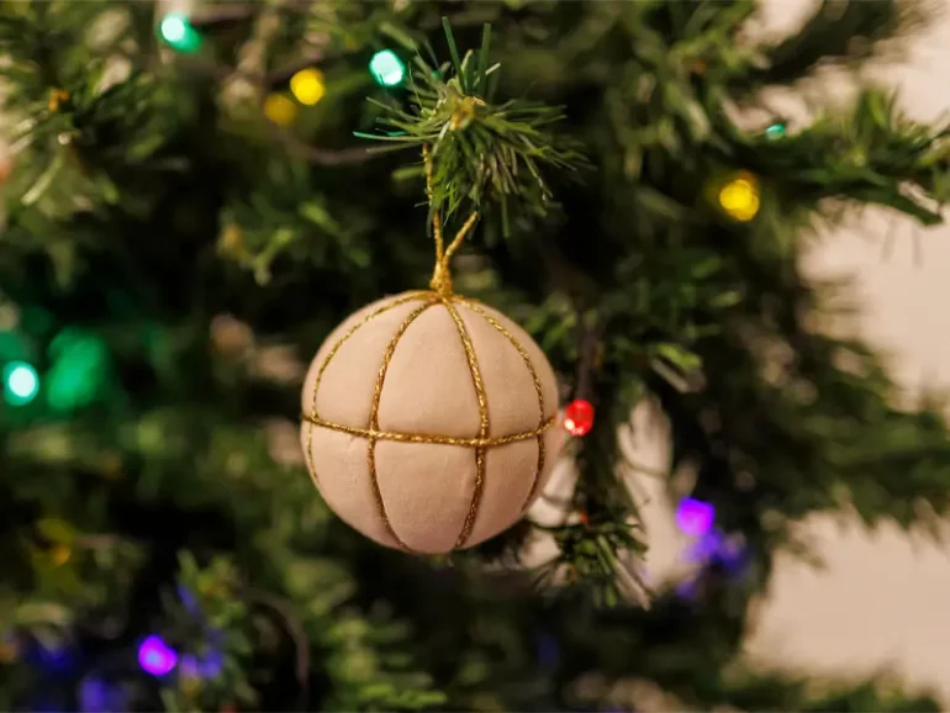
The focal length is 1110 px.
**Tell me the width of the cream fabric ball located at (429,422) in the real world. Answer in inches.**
2.6 in

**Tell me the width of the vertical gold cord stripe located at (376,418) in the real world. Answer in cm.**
0.2 cm

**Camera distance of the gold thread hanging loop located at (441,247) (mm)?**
293 mm

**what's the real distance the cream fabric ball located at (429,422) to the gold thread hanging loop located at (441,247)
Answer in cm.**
5.0 cm

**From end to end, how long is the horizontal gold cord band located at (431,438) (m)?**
0.059 m

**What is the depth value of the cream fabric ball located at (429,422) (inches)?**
10.7 in

